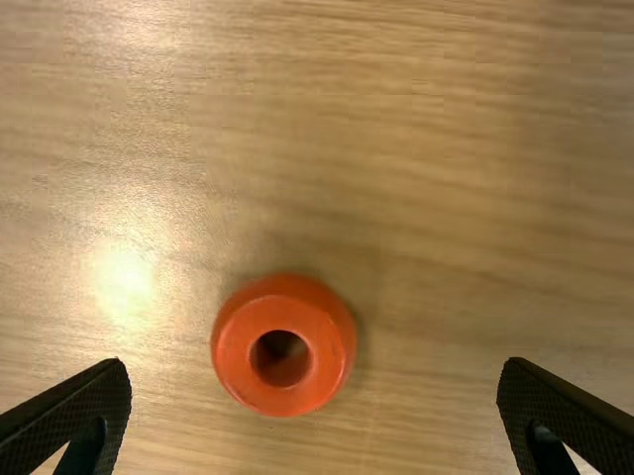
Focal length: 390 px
Q: Give me the depth of the surface at (534,390).
A: 7.9 centimeters
Q: What is the distance between the camera and the surface at (625,180)?
A: 11.8 centimeters
Q: The surface at (601,18) closer than 8 centimeters to the lens? (Y/N)
A: N
Q: distance from the surface at (587,305) to the surface at (25,145)?
A: 19.0 centimeters
Q: Tell me the distance between the camera and the surface at (41,269).
A: 12.9 centimeters
